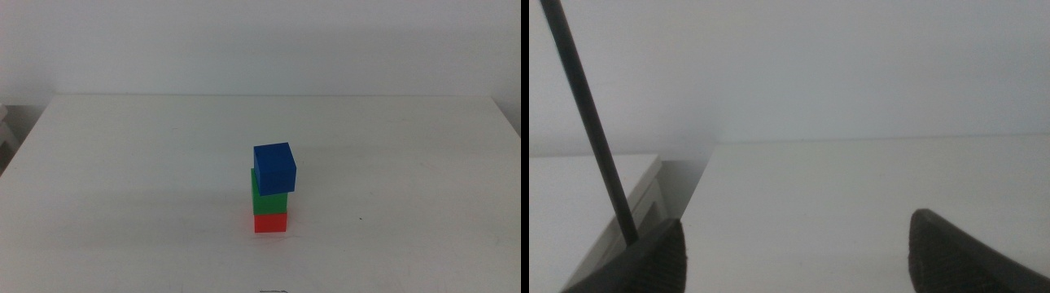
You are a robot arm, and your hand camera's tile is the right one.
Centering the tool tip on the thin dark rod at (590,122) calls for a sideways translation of 23 cm left.
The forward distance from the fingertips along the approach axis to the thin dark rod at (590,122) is 30 cm.
